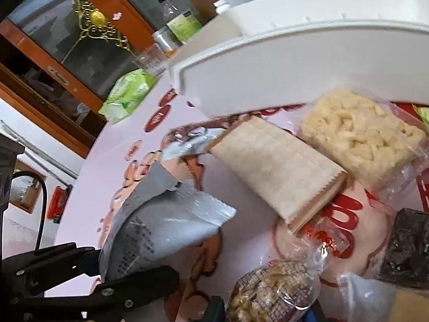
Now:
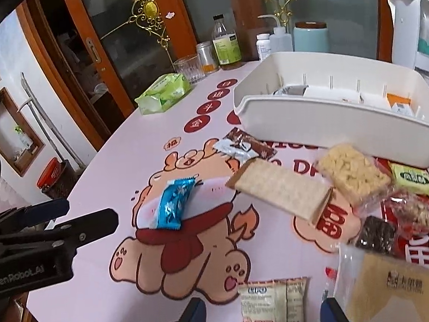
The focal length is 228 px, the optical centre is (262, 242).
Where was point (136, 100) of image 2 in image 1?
[101, 112]
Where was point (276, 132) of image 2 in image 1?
[237, 99]
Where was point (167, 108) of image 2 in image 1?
[132, 110]
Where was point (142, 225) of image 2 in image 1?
hidden
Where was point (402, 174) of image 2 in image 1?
out of view
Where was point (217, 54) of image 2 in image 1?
[177, 36]
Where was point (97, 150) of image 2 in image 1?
hidden
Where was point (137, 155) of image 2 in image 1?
[104, 174]
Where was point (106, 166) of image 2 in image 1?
[81, 193]
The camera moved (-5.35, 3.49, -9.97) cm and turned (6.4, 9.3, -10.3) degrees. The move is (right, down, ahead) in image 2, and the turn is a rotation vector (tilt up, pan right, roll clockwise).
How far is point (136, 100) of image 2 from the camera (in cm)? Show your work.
In image 1: (101, 112)
Lens distortion: too large to triangulate
Estimated depth: about 44.0 cm
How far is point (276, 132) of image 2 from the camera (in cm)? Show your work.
In image 1: (237, 99)
Lens distortion: too large to triangulate
Estimated depth: about 30.0 cm
